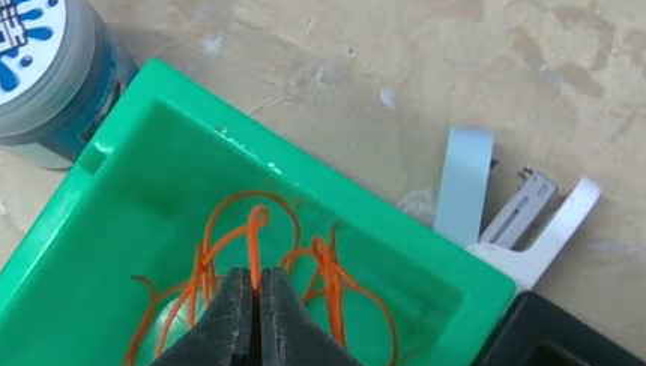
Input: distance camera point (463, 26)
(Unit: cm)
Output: Point (463, 26) sits about 27.0 cm away.
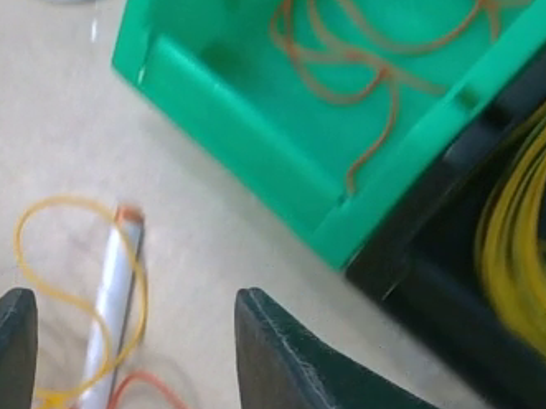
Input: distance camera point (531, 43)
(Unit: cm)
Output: Point (531, 43) sits about 21.7 cm away.
